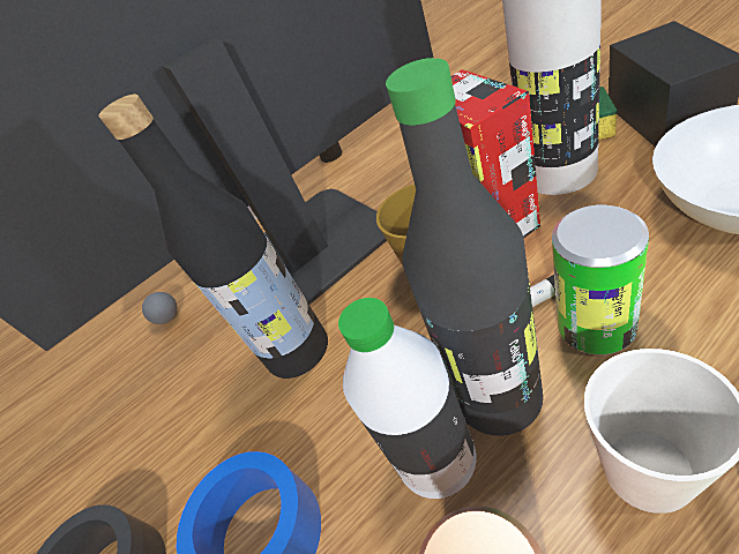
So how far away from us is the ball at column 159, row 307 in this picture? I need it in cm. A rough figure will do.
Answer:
62 cm
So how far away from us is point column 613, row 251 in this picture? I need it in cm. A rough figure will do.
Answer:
35 cm
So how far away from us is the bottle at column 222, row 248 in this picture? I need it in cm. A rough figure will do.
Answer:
39 cm
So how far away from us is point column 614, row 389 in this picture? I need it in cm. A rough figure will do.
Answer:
34 cm
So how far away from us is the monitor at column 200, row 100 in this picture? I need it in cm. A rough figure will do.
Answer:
46 cm
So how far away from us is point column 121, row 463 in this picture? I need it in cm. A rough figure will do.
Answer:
51 cm
